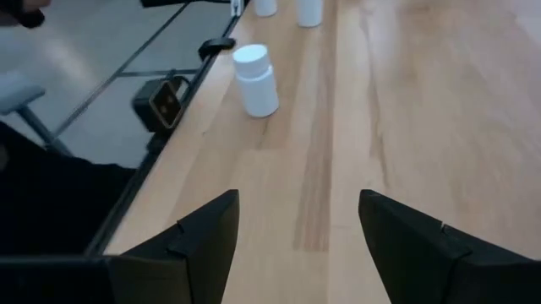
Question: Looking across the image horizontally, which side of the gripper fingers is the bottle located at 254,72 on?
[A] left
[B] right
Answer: [A]

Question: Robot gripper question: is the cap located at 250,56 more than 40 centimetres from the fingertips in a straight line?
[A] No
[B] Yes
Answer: [A]

